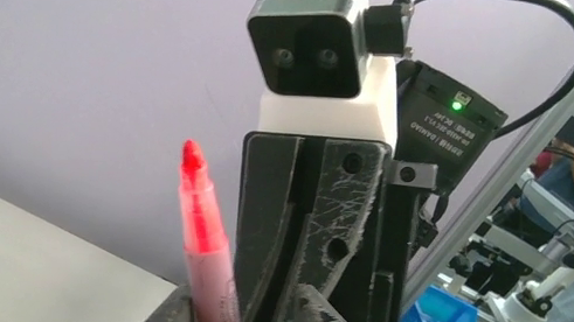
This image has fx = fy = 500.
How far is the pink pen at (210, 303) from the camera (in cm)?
12.8
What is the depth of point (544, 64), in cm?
68.6
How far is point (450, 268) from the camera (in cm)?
134.7
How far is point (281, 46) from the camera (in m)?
0.194
